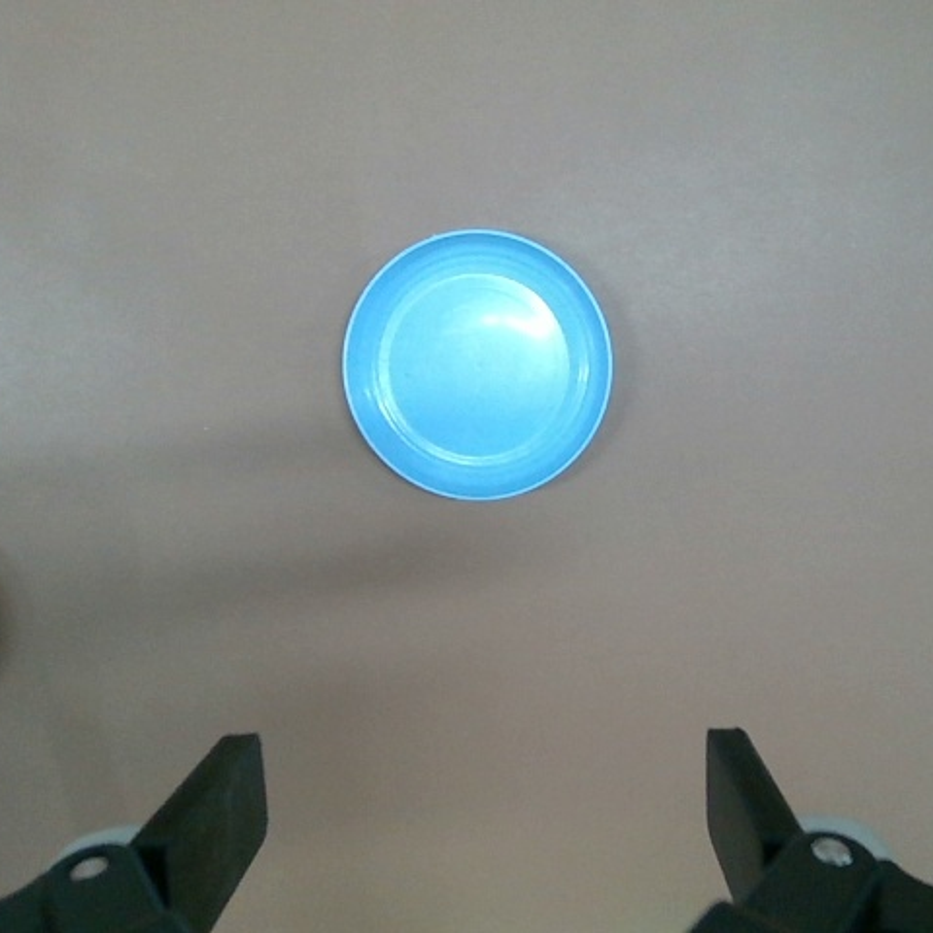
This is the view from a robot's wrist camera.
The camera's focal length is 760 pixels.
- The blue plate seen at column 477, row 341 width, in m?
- Roughly 0.199m.
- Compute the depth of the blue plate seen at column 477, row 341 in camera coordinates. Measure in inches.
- Roughly 22.3in.
